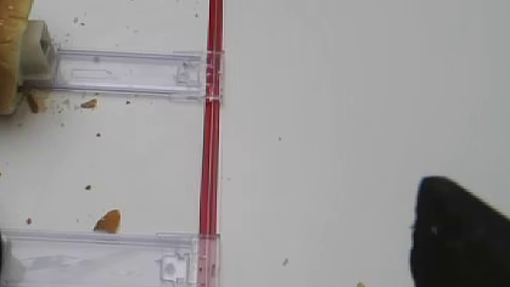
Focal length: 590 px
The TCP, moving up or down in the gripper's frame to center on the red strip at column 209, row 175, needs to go 5 in down.
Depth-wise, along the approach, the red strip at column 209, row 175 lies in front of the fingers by 8 in.
